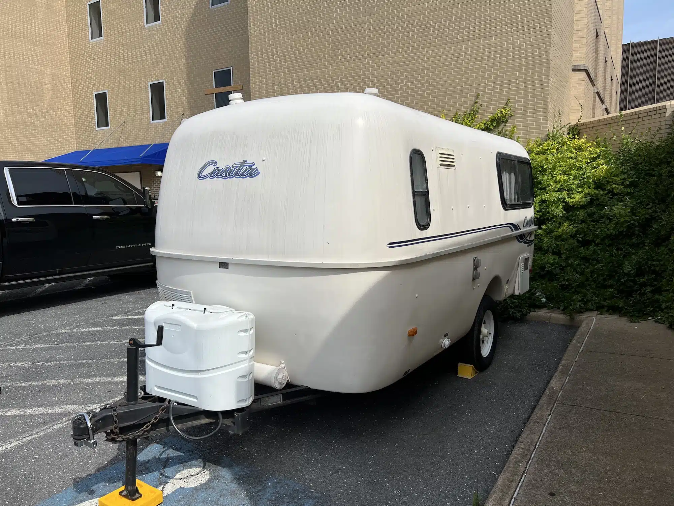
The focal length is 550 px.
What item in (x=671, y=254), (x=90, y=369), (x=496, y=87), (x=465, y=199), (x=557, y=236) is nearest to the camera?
(x=465, y=199)

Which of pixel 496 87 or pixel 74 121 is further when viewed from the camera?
pixel 74 121

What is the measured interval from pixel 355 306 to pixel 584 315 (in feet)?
17.6

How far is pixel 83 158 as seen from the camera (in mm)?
19188

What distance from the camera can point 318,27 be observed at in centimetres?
1245

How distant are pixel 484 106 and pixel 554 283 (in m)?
4.11

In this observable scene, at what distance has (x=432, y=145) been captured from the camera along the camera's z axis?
4.31 meters

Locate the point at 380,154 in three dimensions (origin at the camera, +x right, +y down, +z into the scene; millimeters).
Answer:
(285, -646, 3600)

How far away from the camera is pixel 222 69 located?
1683 cm

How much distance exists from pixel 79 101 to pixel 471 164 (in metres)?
20.0

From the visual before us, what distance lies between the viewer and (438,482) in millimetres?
3588

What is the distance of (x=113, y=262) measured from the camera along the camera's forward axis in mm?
8898

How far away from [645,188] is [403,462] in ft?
21.7

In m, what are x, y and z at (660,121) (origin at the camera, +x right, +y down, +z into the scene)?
(5.34, -2.17, 9.05)

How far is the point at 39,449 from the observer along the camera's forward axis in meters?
4.04

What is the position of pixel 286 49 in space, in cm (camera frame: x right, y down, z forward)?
(-119, -480, 1291)

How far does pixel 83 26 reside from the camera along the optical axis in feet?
66.8

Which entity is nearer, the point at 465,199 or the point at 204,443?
the point at 204,443

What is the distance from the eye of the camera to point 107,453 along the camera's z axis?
156 inches

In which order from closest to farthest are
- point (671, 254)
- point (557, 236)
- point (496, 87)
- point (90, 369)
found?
point (90, 369) < point (671, 254) < point (557, 236) < point (496, 87)

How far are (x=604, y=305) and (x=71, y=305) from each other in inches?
317

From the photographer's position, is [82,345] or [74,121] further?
[74,121]

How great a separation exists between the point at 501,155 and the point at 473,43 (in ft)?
18.4
